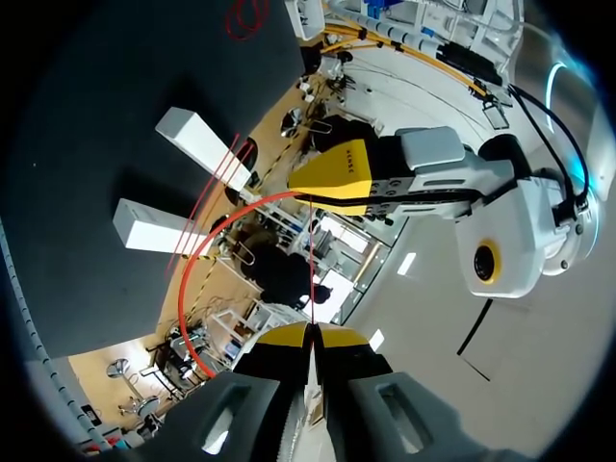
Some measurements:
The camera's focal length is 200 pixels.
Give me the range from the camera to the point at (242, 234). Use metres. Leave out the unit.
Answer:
2.21
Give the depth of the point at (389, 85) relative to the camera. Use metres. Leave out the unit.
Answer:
1.92
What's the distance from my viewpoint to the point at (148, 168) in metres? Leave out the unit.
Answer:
0.33
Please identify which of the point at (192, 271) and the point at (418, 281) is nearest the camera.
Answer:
point at (192, 271)
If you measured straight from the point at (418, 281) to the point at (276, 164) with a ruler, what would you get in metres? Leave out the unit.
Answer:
3.09
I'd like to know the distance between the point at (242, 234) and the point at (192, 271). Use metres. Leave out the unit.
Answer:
0.72
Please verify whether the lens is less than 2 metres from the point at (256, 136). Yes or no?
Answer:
Yes.
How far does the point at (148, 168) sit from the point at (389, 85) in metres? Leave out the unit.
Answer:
2.73
